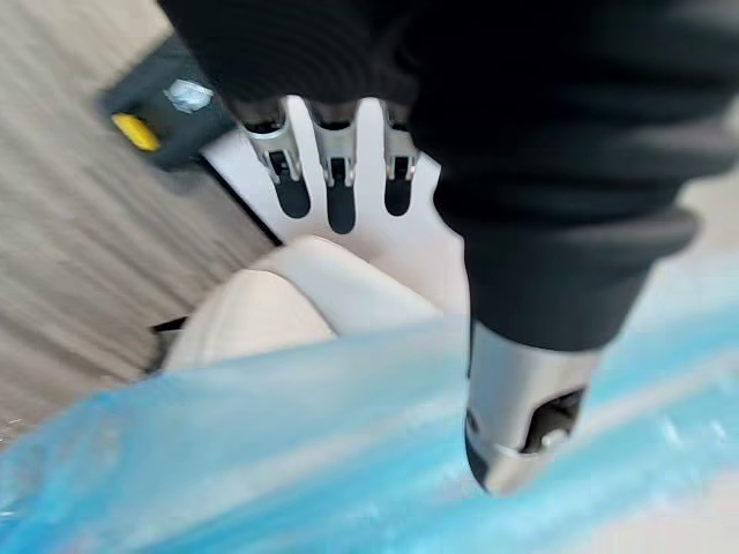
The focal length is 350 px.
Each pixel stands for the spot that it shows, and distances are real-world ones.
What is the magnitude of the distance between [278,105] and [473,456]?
4.38 inches

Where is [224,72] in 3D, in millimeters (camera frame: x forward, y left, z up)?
(74, 33, 45)

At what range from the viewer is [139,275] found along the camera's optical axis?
94.0cm

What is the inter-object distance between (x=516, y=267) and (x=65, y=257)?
1.03 metres

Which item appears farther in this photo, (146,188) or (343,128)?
(146,188)

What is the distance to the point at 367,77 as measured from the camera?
2.71 inches

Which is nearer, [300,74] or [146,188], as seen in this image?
[300,74]

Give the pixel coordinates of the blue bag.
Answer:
[301, 451]

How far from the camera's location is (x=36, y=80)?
0.90 metres

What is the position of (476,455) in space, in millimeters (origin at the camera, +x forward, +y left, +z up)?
(82, -22, -40)

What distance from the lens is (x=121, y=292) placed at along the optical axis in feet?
2.85

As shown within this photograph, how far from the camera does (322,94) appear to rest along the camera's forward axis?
78 mm

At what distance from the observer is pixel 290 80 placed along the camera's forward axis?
0.248ft

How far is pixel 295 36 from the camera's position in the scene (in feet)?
0.21

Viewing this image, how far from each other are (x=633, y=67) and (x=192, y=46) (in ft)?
0.25

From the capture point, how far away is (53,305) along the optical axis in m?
0.71

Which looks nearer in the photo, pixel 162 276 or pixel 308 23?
pixel 308 23

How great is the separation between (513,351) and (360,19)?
0.06 metres
